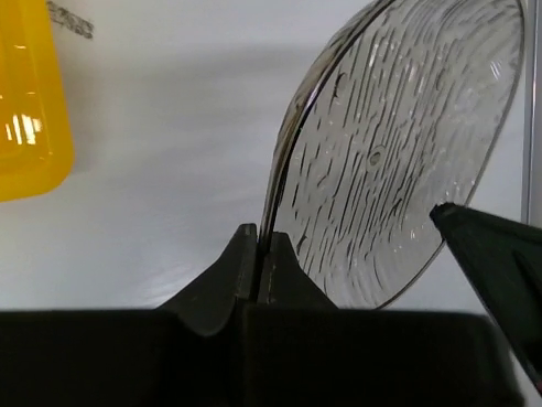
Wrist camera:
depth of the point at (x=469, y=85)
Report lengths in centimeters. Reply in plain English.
From the viewpoint of this photo, the point at (x=469, y=85) is 19.4 centimeters away.
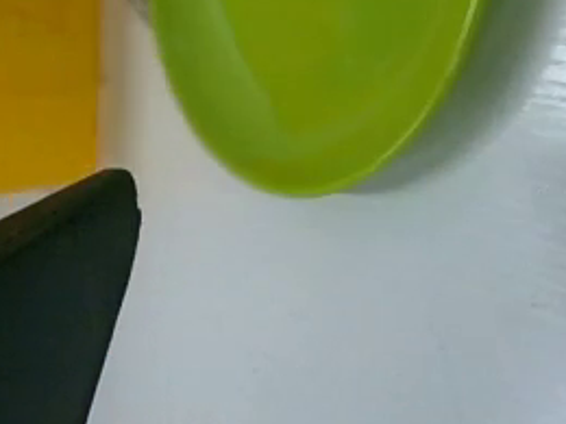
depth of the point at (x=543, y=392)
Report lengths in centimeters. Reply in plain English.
From the viewpoint of this photo, the point at (x=543, y=392) is 20.6 centimeters away.
